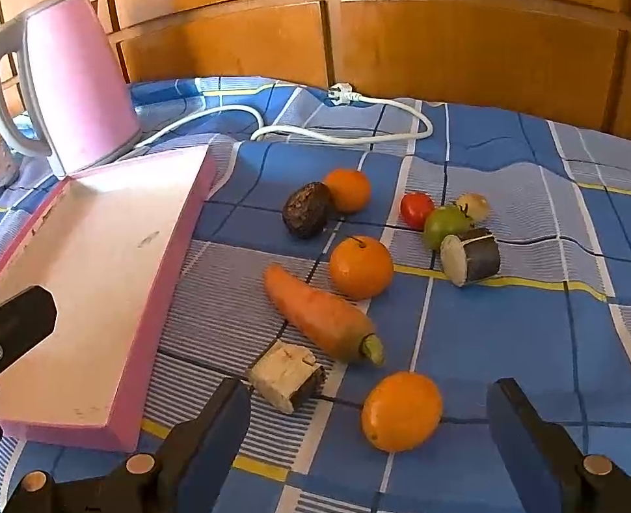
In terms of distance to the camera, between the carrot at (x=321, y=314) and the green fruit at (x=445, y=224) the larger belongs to the green fruit.
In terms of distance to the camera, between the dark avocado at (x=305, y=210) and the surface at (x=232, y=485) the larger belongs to the dark avocado at (x=305, y=210).
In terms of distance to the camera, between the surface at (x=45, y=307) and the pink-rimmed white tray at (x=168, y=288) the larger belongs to the pink-rimmed white tray at (x=168, y=288).
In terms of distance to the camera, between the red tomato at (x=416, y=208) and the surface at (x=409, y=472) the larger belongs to the red tomato at (x=416, y=208).
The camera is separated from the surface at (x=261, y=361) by 18 centimeters.
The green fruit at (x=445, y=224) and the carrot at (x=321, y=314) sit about 11 centimeters from each other.
